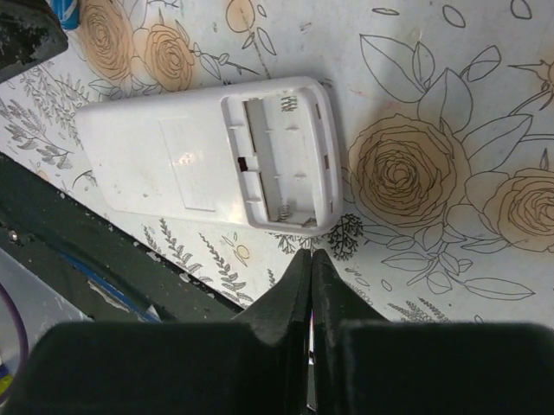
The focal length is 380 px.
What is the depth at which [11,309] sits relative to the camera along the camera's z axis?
0.45 m

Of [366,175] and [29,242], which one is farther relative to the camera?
[29,242]

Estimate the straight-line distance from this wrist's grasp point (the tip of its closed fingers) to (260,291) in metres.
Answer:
0.05

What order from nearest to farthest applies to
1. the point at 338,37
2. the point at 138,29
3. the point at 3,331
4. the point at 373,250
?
the point at 338,37, the point at 373,250, the point at 138,29, the point at 3,331

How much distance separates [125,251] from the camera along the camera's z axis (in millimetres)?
250

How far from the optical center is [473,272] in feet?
0.39

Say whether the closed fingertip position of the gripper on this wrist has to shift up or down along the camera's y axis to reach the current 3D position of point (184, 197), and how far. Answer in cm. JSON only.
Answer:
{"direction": "up", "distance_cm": 2.4}

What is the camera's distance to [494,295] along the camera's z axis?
0.12m

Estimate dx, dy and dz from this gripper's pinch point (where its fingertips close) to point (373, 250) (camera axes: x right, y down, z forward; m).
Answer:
(0.022, -0.004, -0.010)

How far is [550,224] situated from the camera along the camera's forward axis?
0.325 ft

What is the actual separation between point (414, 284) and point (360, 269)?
0.85 inches

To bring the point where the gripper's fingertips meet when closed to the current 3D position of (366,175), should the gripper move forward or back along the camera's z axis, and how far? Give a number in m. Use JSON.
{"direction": "back", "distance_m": 0.021}

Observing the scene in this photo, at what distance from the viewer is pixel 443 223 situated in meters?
0.12

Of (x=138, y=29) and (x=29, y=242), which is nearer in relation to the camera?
(x=138, y=29)

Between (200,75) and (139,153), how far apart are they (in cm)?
4.3

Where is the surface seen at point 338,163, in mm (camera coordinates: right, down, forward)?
(21, -15, 127)

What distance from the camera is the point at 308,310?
9.3cm

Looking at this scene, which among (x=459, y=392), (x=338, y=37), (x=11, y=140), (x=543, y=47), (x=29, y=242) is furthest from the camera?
(x=29, y=242)

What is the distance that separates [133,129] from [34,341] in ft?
1.41

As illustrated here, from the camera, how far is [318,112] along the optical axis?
0.12 metres

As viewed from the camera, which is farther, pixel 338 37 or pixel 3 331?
pixel 3 331

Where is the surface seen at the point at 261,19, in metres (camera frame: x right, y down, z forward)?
(-0.005, -0.063, 0.127)

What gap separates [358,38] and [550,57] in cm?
5.1

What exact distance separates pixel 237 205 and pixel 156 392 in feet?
0.38

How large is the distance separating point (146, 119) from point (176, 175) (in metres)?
0.02

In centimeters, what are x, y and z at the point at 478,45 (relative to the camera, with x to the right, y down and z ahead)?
(5.3, -4.2, 9.3)

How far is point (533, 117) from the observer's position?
92mm
